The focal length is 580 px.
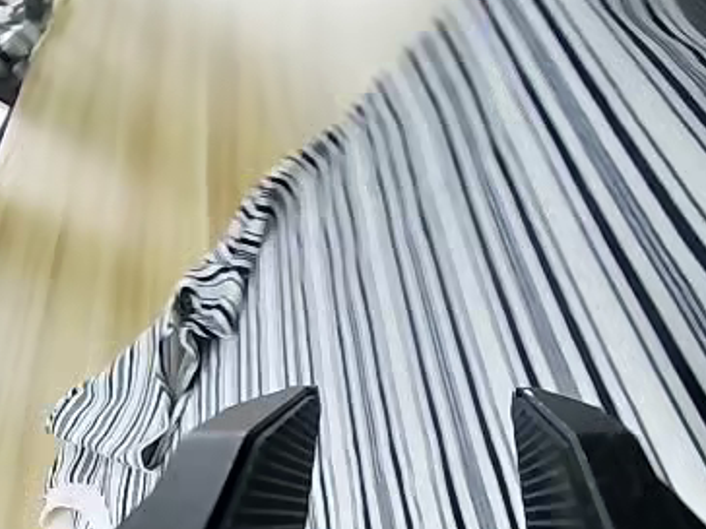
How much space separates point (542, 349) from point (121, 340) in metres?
0.364

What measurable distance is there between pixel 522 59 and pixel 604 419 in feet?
0.610

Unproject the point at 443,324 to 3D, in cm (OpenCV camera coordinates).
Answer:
(3.1, 2.0, 20.0)

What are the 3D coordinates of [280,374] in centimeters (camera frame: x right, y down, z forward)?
(-3.3, 5.0, 26.5)

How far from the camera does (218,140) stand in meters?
0.463

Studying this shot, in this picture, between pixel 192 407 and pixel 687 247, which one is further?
pixel 192 407

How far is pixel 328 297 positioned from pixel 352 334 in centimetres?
2.9

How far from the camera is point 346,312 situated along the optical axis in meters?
0.245

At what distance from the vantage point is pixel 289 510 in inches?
3.10

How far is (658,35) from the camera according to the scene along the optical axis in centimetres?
19.0

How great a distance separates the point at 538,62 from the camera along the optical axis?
223mm

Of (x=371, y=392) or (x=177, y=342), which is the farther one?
(x=177, y=342)

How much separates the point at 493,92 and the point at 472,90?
1.3 cm

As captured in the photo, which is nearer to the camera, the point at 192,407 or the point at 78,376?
the point at 192,407

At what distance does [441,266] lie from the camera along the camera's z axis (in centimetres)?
21.4

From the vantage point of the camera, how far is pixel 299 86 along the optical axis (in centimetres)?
39.3

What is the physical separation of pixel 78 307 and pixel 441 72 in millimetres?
434

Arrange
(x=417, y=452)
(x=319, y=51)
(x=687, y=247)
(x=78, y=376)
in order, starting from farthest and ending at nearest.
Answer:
1. (x=78, y=376)
2. (x=319, y=51)
3. (x=417, y=452)
4. (x=687, y=247)

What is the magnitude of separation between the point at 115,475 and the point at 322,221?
202mm

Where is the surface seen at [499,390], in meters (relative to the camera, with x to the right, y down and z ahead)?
(0.044, 0.038, 0.170)

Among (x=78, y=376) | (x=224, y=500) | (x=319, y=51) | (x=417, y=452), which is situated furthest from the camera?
(x=78, y=376)

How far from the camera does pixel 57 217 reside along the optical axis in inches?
30.70

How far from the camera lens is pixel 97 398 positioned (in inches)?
15.71
